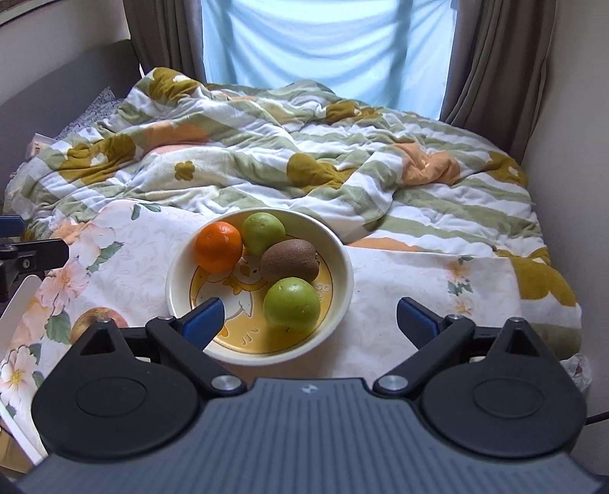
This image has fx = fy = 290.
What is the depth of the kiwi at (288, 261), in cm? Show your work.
Actual size ≈ 5.9 cm
Edge pixels: (260, 262), (318, 260)
Size in pixels = √((318 − 260)² + (262 − 260)²) = 58 px
Distance from the camera = focal length × actual size ÷ size in pixels = 290 × 5.9 ÷ 58 = 29.5 cm
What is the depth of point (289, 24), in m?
1.116
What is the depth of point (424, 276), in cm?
32.3
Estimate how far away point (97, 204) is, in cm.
67.9
